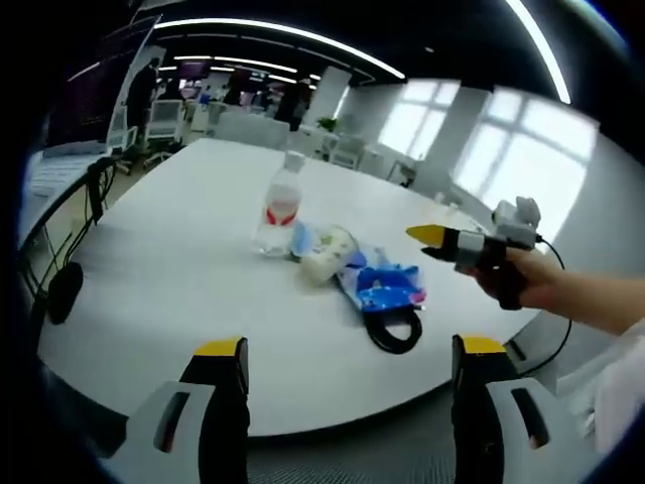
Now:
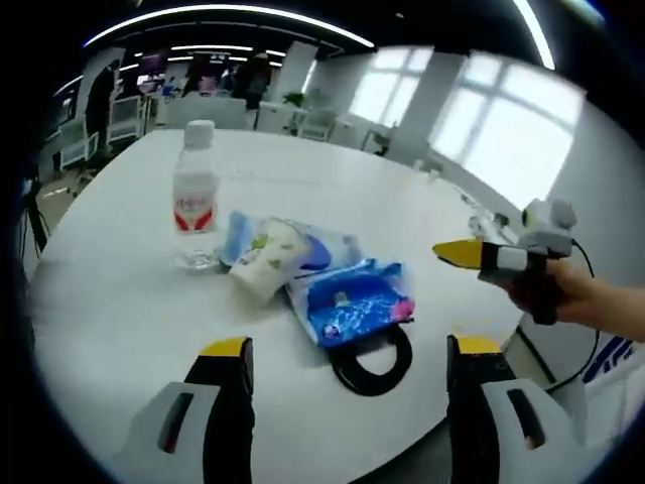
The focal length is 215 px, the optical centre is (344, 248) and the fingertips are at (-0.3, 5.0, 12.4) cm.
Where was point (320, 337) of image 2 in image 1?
[362, 305]
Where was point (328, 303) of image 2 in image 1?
[368, 285]
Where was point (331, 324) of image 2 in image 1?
[369, 299]
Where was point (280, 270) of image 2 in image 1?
[339, 260]
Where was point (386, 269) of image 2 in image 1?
[406, 270]
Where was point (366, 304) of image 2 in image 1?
[393, 290]
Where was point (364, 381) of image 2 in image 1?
[388, 342]
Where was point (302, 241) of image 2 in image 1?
[354, 244]
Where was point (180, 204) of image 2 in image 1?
[274, 205]
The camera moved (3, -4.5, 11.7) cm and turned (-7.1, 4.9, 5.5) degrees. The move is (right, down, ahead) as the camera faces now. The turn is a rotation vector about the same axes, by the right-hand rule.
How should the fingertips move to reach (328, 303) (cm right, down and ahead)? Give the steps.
Same point in image 1: (368, 285)
Lens distortion: small
Without the rotation = (368, 285) rotated by (7.1, -4.9, -5.5) degrees = (351, 256)
Shift in y = 256 - 303 = -47 px
Pixels from centre = 256 - 248 = 8 px
Depth = (focal length * move down - pixels from centre * move ahead) / shift = (215 * (-4.5) - 8 * 11.7) / (-47) = (-967.5 - 93.6) / (-47) = -1061.1 / (-47) = 22.6 cm
Right of the camera = (x - centre x) * depth / focal length = (328 - 344) * 22.6 / 215 = -1.7 cm
Down from the camera = (y - centre y) * depth / focal length = (303 - 248) * 22.6 / 215 = 5.8 cm
From the fingertips = (right, down, depth) - fingertips = (-1.7, 5.8, 22.6) - (-0.3, 5.0, 12.4) = (-1.4, 0.8, 10.2) cm
Between the fingers? no
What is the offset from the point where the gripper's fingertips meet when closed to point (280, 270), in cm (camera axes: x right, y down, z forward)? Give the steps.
Same point in image 1: (339, 260)
Lens distortion: too large to triangulate
Depth ≈ 21.2 cm
Right of the camera ≈ -6.5 cm
Down from the camera ≈ 2.2 cm
From the fingertips = (right, down, depth) - fingertips = (-6.5, 2.2, 21.2) - (-0.3, 5.0, 12.4) = (-6.2, -2.8, 8.8) cm
Between the fingers? no
